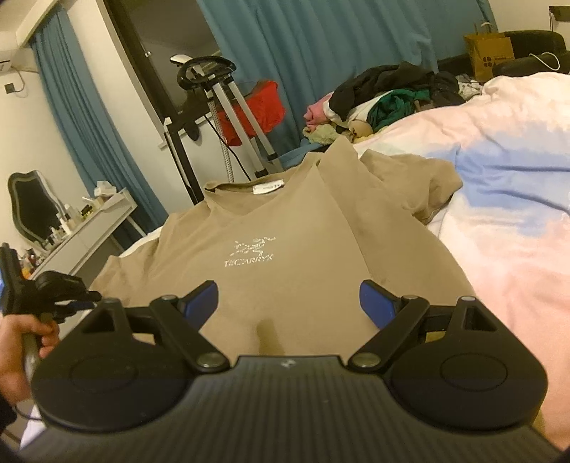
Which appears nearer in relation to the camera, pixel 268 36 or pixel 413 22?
pixel 413 22

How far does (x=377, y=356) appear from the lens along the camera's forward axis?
2.32 inches

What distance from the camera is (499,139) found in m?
0.261

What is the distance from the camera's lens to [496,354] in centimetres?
4.7

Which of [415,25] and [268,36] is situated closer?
[415,25]

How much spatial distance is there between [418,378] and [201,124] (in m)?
1.743

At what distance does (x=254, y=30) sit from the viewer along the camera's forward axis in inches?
44.17

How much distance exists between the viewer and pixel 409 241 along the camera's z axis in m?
0.211

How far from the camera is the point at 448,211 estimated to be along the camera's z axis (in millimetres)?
218

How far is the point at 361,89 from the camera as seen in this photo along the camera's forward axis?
3.148ft

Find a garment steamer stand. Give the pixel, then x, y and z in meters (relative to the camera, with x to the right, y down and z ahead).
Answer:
(232, 115), at (-0.229, -0.428, 0.979)

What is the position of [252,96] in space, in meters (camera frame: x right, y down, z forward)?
(-0.161, -0.549, 1.050)

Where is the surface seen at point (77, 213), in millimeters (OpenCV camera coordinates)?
(-1465, -67, 1394)

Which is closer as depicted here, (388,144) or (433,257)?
(433,257)

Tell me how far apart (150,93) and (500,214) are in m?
2.012

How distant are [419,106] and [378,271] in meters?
0.963

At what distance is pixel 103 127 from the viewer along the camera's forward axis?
146.0 cm

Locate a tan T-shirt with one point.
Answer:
(285, 227)

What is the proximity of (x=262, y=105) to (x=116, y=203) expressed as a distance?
1.213 meters
